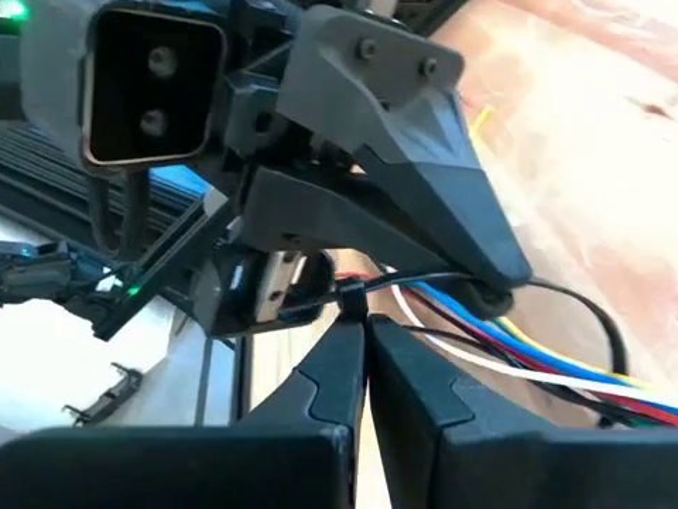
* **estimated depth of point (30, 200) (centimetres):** 229
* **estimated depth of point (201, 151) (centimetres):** 15
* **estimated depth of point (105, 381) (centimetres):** 257
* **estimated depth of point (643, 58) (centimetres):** 20
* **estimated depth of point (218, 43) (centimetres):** 13
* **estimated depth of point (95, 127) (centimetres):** 12
